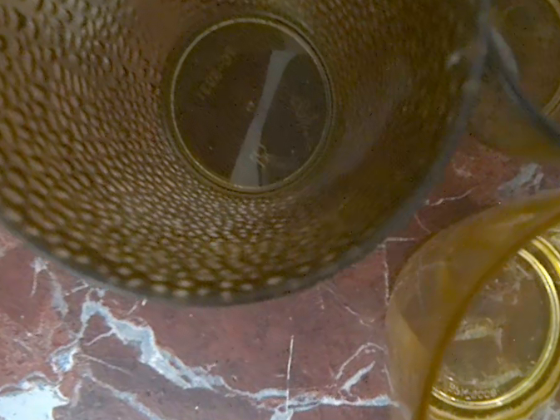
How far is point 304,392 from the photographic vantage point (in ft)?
0.583

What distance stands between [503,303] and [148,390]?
11.6 cm

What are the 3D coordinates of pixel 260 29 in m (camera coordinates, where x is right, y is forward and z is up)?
(-0.004, 0.168, 0.047)

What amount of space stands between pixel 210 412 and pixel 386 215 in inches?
4.71

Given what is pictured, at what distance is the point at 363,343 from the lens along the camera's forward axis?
0.177 meters

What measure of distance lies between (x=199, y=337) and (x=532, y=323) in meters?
0.108

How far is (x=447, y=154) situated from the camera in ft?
0.258

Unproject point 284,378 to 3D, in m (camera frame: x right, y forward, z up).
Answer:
(0.002, 0.178, -0.051)

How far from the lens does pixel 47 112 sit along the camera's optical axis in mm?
103

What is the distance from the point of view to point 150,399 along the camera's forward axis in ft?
0.587

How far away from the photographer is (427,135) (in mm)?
87

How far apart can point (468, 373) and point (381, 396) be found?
0.030 meters

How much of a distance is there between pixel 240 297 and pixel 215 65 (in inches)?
4.10

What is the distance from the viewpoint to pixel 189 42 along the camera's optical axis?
167 millimetres

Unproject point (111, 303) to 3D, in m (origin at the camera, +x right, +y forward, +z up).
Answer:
(-0.049, 0.177, -0.027)

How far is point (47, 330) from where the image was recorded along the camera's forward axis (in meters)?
0.179

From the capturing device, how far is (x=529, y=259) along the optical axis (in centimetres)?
17.4
